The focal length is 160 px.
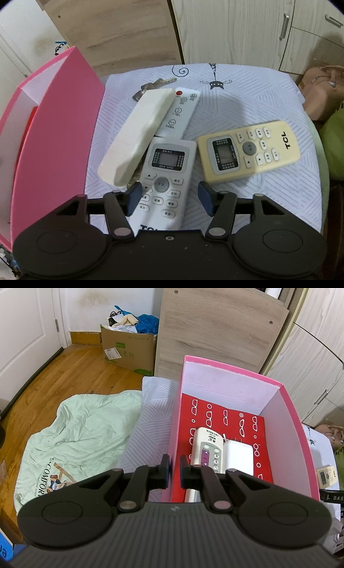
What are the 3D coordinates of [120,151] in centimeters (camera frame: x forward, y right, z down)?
(18.4, -5.7, 0.3)

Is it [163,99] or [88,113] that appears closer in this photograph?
[163,99]

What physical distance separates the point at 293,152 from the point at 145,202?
0.179m

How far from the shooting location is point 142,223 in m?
0.155

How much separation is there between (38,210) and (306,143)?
334 mm

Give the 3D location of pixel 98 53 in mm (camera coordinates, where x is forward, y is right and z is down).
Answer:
(549, -303, -408)

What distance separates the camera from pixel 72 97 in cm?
19.1

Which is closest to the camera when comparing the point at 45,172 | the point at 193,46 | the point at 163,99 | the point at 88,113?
the point at 45,172

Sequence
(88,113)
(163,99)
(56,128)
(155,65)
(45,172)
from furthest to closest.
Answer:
(155,65) → (88,113) → (163,99) → (56,128) → (45,172)

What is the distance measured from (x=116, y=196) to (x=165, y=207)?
7.3cm

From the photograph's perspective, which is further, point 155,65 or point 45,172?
point 155,65

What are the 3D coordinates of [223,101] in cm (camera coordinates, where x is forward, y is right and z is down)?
(21.0, 7.7, -6.7)

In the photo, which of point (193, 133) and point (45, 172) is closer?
point (45, 172)

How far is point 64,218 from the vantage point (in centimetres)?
5.9

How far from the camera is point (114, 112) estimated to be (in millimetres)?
243

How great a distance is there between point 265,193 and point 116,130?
216 millimetres

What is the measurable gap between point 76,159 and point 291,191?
0.909 ft

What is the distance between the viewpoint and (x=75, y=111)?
198mm

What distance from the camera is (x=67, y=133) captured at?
17.9cm

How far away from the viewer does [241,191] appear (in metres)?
0.159

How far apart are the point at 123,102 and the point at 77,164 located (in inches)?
4.85

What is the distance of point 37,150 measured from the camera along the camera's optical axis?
12.9 centimetres

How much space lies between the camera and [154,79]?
0.260m
